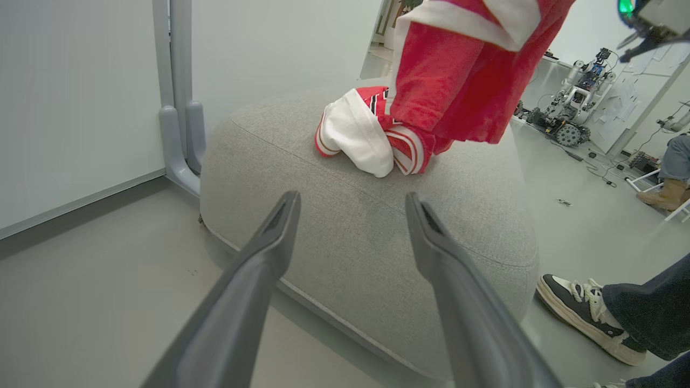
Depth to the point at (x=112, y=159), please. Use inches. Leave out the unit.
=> 20.7
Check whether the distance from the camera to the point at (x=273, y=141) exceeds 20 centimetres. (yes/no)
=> yes
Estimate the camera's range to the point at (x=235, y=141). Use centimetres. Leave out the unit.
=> 40.8
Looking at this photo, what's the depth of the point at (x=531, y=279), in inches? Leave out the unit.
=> 12.8
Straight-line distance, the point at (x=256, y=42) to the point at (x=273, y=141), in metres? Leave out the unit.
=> 0.478
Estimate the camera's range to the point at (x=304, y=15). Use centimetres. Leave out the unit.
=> 82.5
